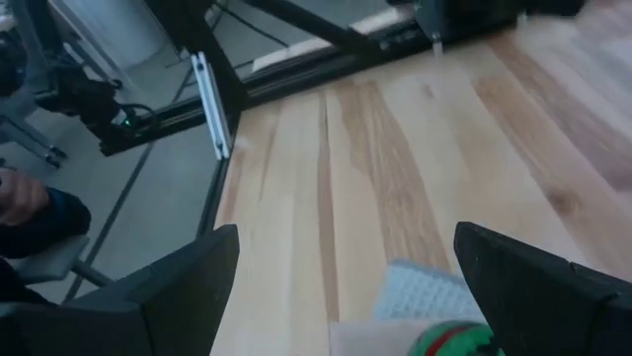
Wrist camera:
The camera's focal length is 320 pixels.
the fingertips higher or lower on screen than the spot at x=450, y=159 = Lower.
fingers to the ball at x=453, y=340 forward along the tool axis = 1.3 centimeters.
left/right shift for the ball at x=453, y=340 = Right: 5.1 centimeters.
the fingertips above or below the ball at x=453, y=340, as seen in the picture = Above.
